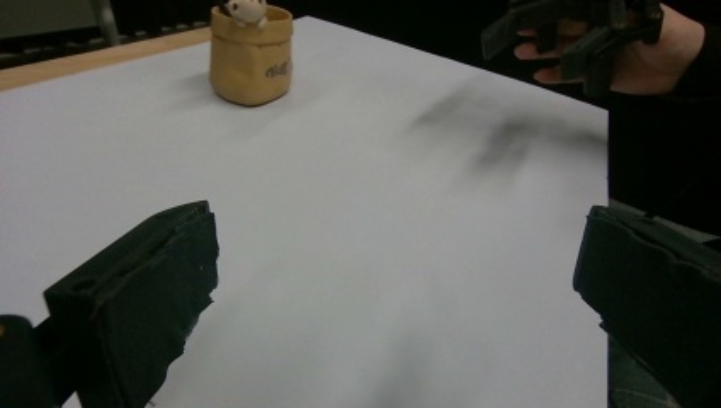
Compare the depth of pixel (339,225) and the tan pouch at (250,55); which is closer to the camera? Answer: pixel (339,225)
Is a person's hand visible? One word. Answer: Yes
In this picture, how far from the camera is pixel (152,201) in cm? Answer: 24.3 cm
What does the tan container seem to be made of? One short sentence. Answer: It seems to be made of a soft material like fabric or leather.
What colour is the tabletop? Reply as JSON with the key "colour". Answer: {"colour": "white"}
